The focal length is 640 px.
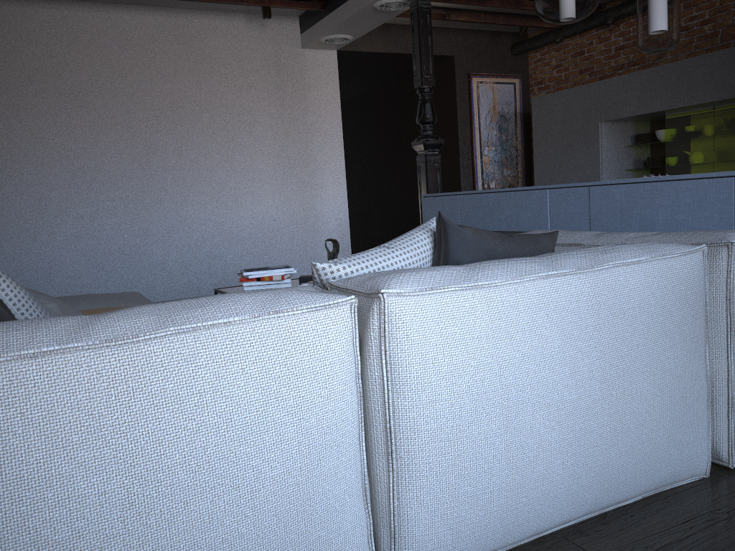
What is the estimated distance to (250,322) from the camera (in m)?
1.15

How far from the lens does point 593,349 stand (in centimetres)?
149

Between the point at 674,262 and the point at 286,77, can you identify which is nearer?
the point at 674,262

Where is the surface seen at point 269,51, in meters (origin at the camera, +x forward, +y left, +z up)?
(6.39, 0.98, 2.29)

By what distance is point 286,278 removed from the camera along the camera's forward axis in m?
3.31

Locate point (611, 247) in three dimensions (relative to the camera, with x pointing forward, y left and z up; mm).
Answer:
(1692, -648, 86)

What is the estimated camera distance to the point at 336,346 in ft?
3.99

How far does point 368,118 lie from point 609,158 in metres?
4.14

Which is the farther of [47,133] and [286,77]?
[286,77]

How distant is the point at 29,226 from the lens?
554 cm

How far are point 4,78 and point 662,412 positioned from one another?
572 cm

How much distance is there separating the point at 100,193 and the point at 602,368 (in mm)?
5310

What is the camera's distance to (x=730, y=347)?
1778 mm

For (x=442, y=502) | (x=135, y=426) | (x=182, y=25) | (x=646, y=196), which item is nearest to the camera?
(x=135, y=426)

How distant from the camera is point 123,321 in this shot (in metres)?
1.11

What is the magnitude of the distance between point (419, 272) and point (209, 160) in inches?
205

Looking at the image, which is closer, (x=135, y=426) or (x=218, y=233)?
(x=135, y=426)

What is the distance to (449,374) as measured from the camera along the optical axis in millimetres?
1316

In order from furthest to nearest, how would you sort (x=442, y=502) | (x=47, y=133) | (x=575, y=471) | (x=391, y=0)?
(x=47, y=133) → (x=391, y=0) → (x=575, y=471) → (x=442, y=502)

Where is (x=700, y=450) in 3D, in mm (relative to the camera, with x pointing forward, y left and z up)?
(1733, -906, -466)

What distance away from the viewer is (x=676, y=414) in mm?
1644

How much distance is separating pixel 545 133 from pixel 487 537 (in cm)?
603

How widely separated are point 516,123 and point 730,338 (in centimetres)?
644
